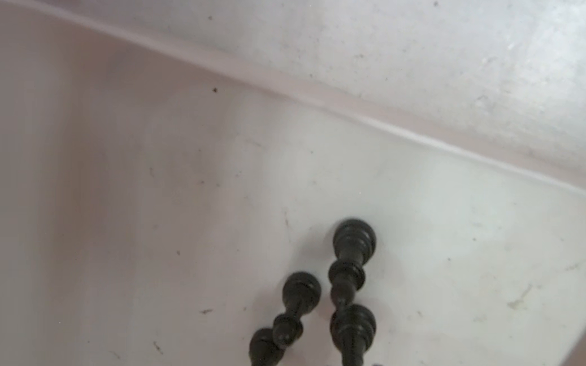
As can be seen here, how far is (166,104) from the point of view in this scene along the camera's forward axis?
0.365 ft

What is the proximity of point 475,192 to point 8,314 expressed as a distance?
0.137 m

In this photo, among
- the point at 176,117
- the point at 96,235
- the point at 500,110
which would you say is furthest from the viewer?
the point at 96,235

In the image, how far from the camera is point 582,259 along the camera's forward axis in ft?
0.321

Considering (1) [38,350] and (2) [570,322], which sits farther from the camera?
(1) [38,350]

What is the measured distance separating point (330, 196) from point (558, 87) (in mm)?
65

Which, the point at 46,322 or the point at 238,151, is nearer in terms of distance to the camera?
the point at 238,151

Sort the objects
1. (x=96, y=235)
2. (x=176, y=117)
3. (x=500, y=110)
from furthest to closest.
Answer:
(x=96, y=235) → (x=176, y=117) → (x=500, y=110)

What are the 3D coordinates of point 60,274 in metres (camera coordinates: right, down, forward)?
(-0.074, 0.028, 0.135)

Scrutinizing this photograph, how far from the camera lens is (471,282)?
0.356 ft

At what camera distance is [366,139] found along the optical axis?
0.101m

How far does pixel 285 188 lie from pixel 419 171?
0.039 m

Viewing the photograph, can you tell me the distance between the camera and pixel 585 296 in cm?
10.2

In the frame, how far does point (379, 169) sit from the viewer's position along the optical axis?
103 mm

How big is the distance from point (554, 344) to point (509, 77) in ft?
0.267

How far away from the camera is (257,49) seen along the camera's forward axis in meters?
0.101

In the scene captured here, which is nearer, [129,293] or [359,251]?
[359,251]

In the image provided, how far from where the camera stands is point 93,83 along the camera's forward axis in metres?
0.113

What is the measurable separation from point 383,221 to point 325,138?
28 millimetres

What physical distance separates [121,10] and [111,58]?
0.040 feet

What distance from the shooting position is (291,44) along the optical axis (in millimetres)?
99

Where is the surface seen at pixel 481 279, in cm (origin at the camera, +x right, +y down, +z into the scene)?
(5.7, 2.7, 10.7)

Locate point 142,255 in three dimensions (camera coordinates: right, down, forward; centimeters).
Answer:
(-4.8, 2.2, 13.3)
